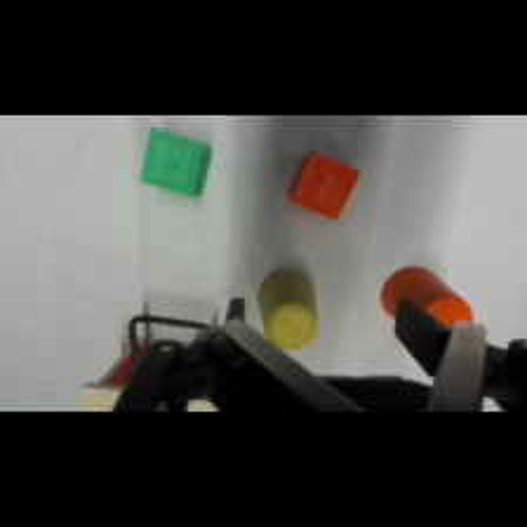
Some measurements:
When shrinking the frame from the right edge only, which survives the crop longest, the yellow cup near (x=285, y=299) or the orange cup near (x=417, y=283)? the yellow cup
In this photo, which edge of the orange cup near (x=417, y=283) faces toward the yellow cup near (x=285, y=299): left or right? left
